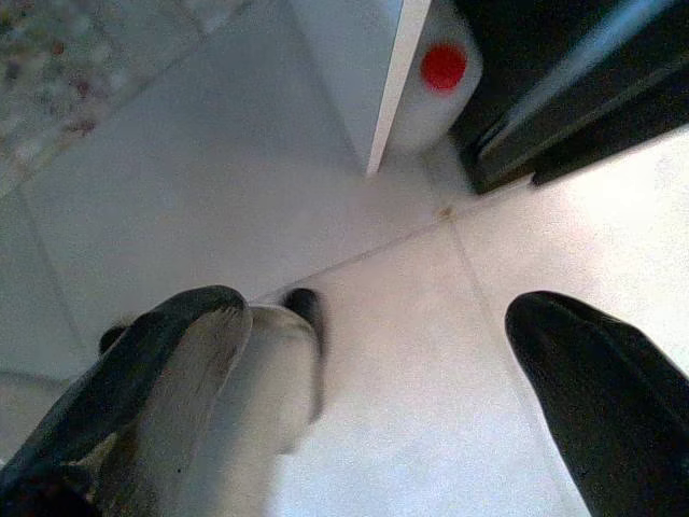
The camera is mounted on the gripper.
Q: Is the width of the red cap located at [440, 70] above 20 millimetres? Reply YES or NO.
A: YES
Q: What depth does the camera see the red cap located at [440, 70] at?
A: 39.5 centimetres
